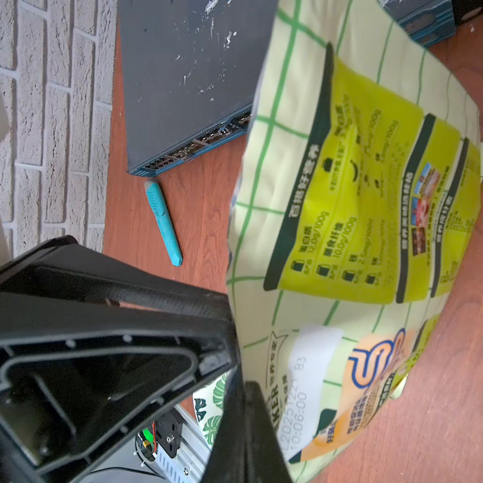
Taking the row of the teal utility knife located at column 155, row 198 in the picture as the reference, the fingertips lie below it.
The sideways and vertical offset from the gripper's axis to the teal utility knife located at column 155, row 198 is 16cm left and 6cm down.
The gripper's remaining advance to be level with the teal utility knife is 39cm.
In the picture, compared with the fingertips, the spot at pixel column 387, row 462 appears lower.
